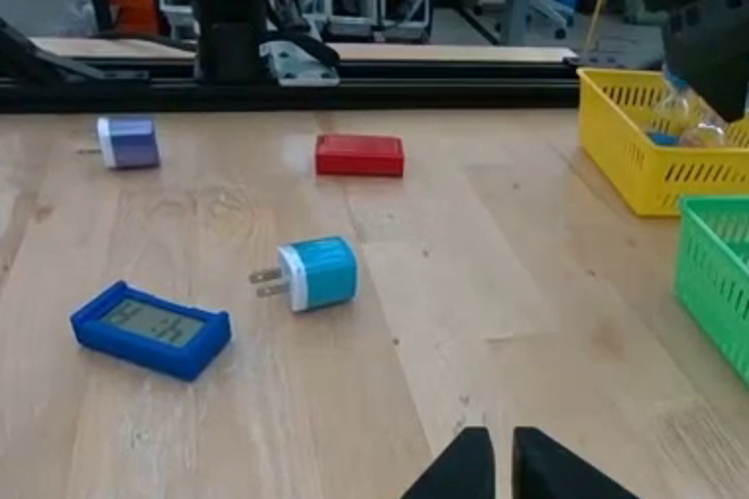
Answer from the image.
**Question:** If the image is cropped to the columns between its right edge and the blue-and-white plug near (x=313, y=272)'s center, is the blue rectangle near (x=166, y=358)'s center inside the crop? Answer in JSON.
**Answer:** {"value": "no"}

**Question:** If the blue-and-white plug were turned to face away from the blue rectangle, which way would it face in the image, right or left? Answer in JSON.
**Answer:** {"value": "right"}

